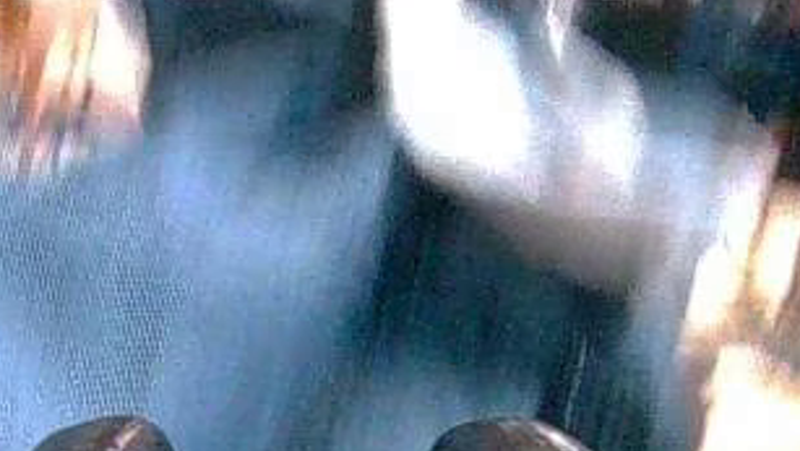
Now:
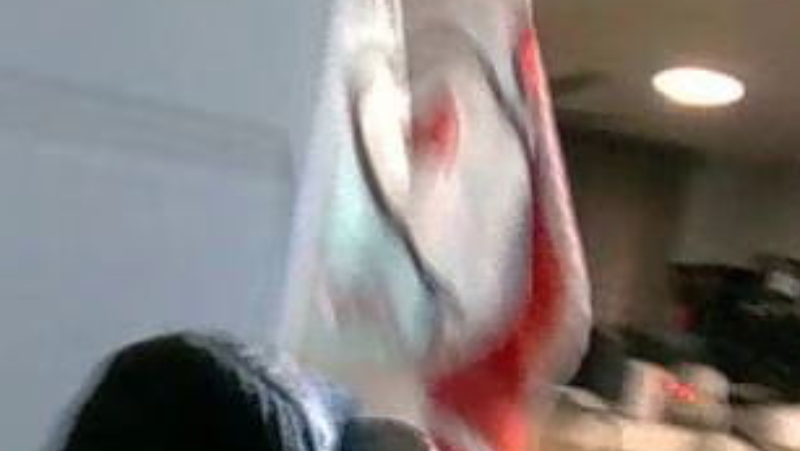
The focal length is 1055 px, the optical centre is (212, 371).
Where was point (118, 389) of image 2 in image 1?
on the gripper
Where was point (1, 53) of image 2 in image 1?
out of view
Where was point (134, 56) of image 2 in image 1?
out of view
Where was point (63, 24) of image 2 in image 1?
out of view
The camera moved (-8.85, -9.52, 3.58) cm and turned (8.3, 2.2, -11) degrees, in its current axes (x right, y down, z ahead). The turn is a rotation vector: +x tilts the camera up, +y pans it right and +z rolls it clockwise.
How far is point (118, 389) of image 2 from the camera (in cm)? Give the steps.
In image 1: it moves with the camera, so can't triangulate
Estimated depth ≈ 8.6 cm
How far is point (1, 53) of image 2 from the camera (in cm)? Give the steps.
In image 1: out of view, so can't triangulate
Estimated depth ≈ 27.5 cm
